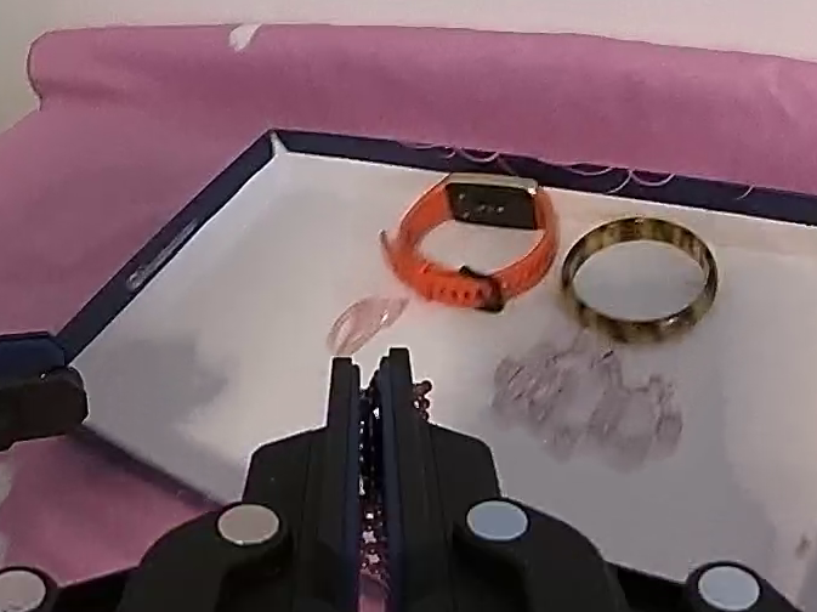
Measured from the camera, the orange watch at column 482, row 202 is 31.9 centimetres away.
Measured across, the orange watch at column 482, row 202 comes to 6.9 centimetres.
